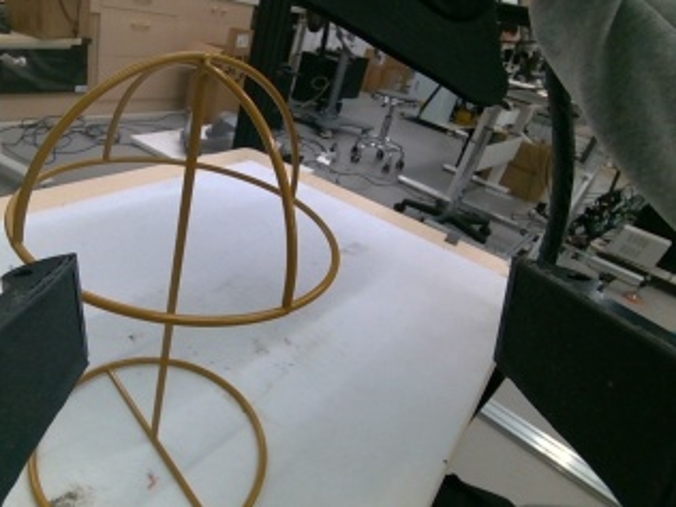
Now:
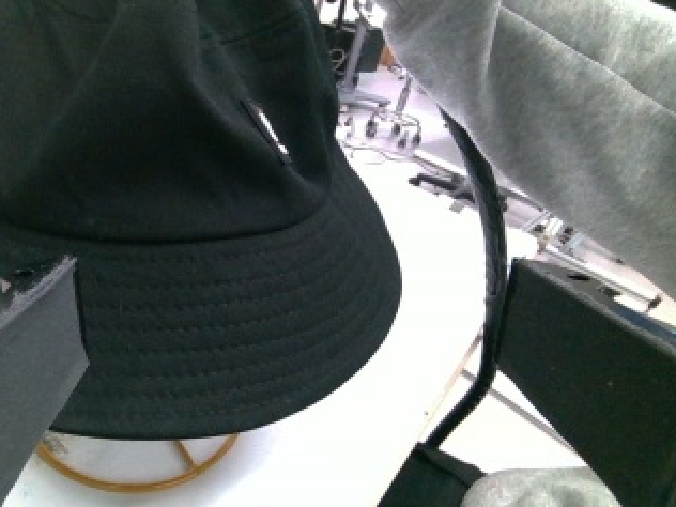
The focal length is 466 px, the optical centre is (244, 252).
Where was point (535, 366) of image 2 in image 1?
on the gripper
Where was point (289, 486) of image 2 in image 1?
out of view
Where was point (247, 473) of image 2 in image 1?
out of view
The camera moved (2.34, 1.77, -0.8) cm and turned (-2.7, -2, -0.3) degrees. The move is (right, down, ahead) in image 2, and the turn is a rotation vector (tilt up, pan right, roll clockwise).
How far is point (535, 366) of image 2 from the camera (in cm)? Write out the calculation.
Match in image 1: it moves with the camera, so can't triangulate
Estimated depth: about 7.4 cm
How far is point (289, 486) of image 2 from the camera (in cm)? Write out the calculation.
Match in image 1: out of view, so can't triangulate
Estimated depth: about 29.8 cm
